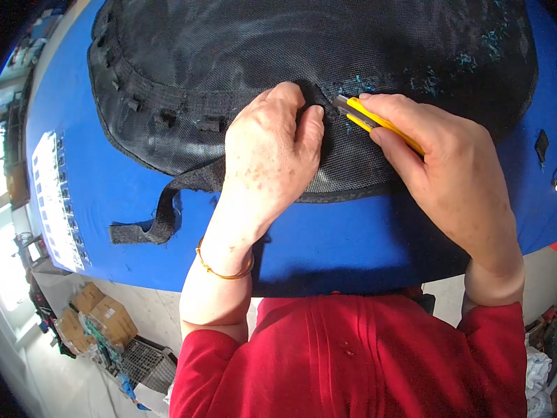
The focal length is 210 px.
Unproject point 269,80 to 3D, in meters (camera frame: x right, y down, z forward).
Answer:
(-0.012, -0.141, 0.203)

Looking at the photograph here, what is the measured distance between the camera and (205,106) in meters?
0.226

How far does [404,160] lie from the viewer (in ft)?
0.449

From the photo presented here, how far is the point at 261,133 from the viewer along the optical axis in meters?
0.148

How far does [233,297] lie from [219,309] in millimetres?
25

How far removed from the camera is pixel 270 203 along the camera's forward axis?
158 millimetres

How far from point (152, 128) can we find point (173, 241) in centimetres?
17.7

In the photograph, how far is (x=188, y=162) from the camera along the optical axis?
249 millimetres

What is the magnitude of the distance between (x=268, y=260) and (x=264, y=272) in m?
0.020

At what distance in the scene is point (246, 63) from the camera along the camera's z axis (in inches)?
7.93

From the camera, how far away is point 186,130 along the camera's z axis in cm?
23.8

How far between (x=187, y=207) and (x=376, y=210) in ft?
0.801

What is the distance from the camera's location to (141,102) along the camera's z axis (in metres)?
0.243

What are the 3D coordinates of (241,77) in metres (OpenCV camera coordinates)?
(-0.044, -0.150, 0.208)

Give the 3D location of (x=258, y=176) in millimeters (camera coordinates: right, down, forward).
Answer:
(-14, -24, 153)

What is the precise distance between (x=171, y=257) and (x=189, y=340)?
15.0 centimetres

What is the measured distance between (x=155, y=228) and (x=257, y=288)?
169mm

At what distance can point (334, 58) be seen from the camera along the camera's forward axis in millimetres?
176
